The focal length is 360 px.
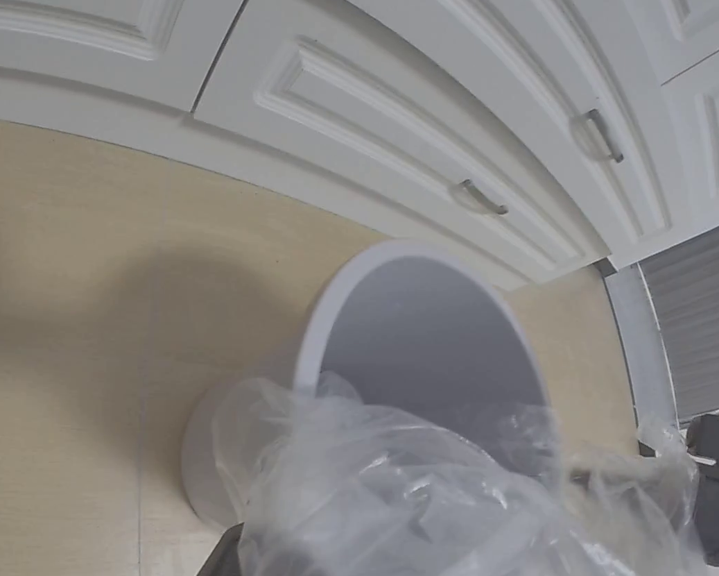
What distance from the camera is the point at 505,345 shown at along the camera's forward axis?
260mm

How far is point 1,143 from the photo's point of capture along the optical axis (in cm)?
25.9

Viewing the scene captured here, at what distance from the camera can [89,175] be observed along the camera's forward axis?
0.319 m

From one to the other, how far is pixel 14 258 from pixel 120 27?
235 mm

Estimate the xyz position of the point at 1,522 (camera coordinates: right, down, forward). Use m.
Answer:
(-0.270, 0.180, 0.149)

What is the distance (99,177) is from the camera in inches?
12.88

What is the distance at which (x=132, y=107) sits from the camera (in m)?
0.318

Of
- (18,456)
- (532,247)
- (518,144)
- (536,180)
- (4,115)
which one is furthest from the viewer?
(532,247)

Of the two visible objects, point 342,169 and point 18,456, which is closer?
point 18,456

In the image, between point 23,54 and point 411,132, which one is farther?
point 411,132

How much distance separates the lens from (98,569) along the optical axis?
0.186 metres

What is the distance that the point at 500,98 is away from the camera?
36.4cm

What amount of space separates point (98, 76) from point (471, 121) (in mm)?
393

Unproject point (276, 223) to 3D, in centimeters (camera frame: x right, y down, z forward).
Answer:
(-10.8, -8.8, 47.2)

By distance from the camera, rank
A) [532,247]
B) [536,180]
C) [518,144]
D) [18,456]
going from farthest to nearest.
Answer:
[532,247] > [536,180] > [518,144] > [18,456]

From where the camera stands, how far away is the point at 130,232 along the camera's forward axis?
1.081ft

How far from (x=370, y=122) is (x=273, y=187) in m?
0.162

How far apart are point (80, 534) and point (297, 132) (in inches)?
17.92

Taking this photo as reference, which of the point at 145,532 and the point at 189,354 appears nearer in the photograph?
the point at 145,532

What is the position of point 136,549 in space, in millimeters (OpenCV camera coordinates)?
(-180, 224, 215)

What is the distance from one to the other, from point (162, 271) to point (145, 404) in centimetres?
14.1

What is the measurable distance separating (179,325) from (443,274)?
25.6 cm

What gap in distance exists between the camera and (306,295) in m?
0.460
